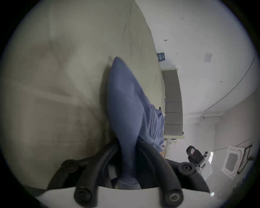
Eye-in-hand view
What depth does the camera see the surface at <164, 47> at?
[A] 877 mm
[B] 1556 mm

A

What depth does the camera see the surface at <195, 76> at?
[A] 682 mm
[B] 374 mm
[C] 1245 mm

C

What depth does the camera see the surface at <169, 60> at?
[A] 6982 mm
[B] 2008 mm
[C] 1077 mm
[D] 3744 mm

C

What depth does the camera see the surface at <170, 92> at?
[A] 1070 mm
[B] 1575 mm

A

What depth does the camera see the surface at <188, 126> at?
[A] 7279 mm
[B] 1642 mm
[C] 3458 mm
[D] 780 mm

C

